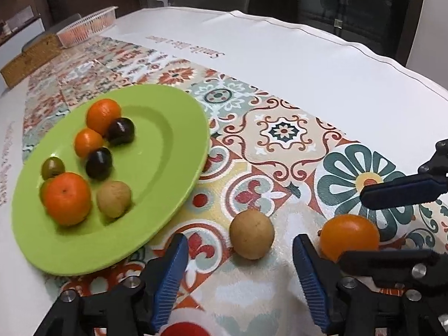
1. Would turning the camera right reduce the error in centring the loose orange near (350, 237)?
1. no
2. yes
2
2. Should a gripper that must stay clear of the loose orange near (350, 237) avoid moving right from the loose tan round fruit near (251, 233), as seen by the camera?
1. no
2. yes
2
